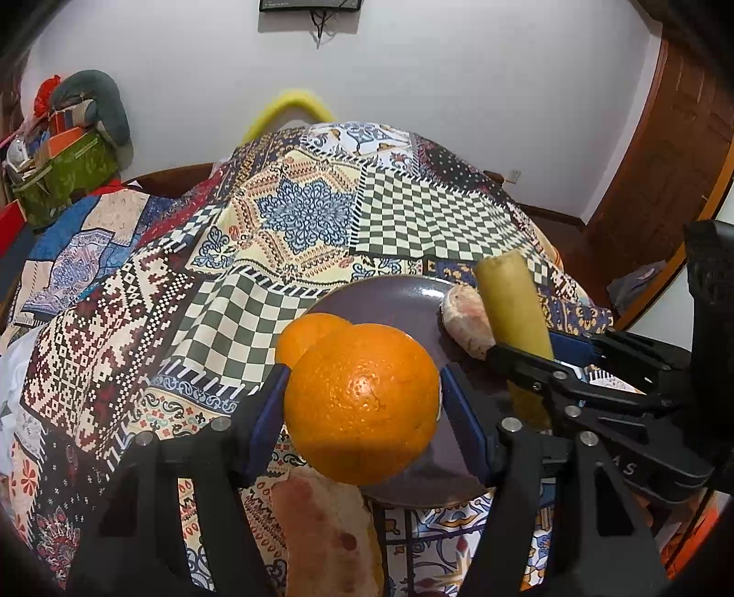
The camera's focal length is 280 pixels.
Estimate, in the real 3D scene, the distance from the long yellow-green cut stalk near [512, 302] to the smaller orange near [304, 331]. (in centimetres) 11.7 centimetres
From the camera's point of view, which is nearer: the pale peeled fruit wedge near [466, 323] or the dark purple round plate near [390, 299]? the pale peeled fruit wedge
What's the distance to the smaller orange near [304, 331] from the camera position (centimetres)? 15.9 centimetres
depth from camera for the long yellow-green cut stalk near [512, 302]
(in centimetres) 13.9 centimetres
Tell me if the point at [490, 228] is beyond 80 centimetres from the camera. no
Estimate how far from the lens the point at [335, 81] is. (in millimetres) 953 millimetres
